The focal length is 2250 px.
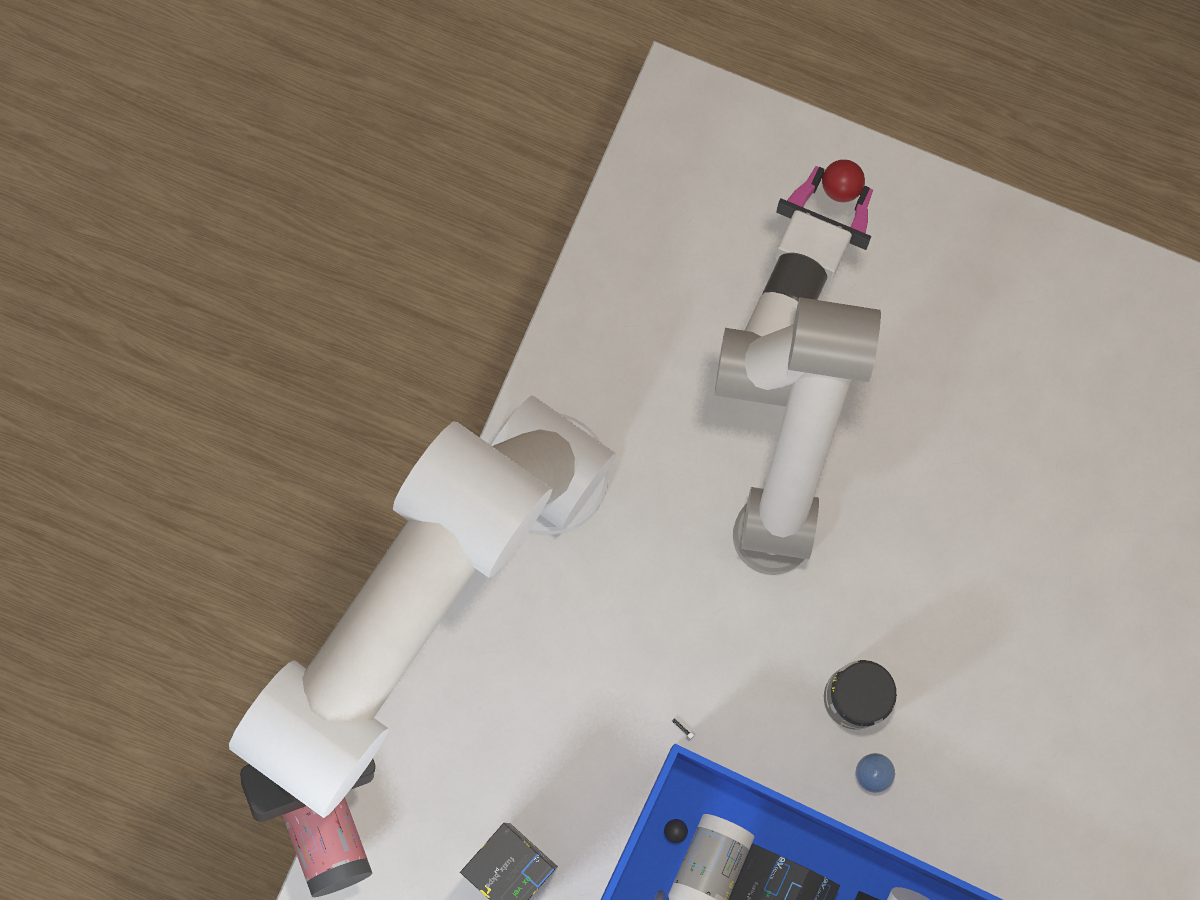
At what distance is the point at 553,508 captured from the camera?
2.391 meters

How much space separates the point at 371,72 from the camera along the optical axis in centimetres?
343.2

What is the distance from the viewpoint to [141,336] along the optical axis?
336.2cm

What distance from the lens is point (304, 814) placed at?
2302mm

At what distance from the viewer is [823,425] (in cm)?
213.7

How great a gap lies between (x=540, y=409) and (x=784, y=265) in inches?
13.88

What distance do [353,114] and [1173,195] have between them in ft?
4.091

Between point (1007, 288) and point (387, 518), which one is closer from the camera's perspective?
point (1007, 288)

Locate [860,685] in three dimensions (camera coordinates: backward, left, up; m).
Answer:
(-2.382, -0.275, -0.249)

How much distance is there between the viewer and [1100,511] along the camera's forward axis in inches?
99.08

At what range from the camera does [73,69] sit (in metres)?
3.432

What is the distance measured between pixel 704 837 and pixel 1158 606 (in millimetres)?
585

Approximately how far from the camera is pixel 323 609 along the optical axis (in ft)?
10.810

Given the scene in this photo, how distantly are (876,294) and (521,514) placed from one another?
687 mm

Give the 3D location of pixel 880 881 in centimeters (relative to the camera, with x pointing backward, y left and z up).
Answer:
(-244.5, -30.4, -46.8)

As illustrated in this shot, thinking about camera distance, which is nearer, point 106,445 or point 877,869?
point 877,869
